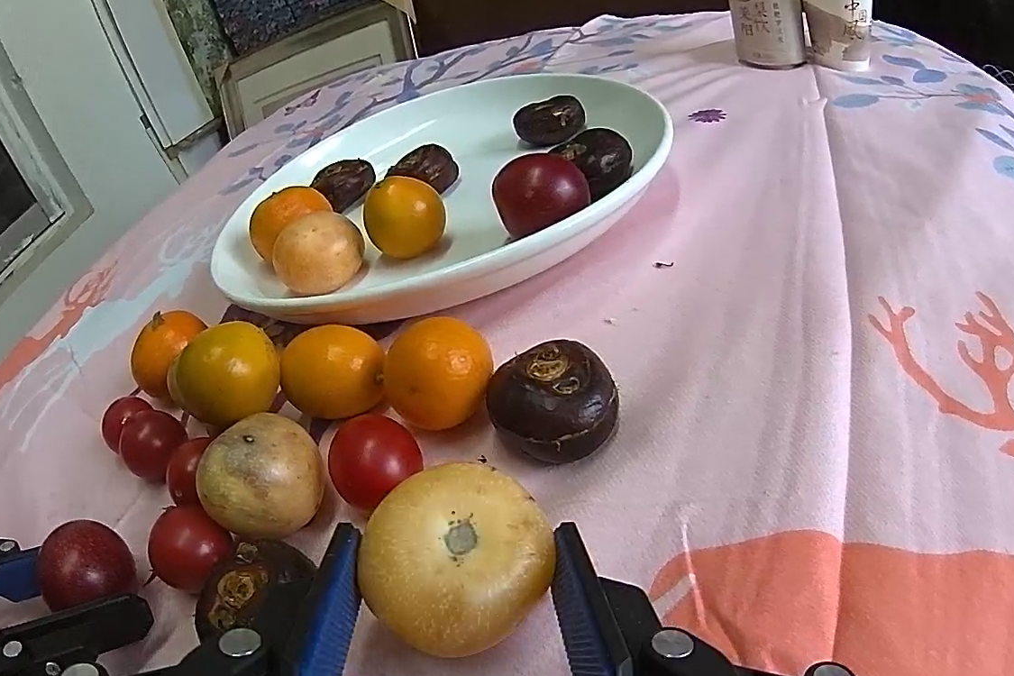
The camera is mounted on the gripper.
For a grab at the centre of this view, which way should the robot correct to get the pink deer-print cloth at (883, 326), left or right?
Answer:
Right
If the image were wrongly displayed as its mirror image, which way would one look from the tomato at (372, 452) to find the chestnut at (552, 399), right or left?
Answer:
Left
If this photo were mirrored horizontally, would the tomato at (372, 452) appear to the left or right of the chestnut?
Answer:
Right
Would the pink deer-print cloth at (883, 326) sit on the right once the photo is rotated through 180 degrees?
Answer:
No
